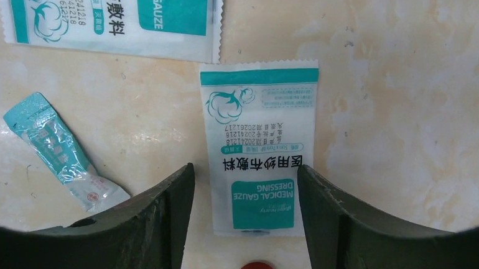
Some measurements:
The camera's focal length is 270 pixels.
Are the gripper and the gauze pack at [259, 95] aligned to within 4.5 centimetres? Yes
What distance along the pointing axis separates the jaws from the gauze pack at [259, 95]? About 2.5 centimetres
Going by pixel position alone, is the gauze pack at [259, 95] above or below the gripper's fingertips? Above
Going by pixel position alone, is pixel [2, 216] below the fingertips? Yes
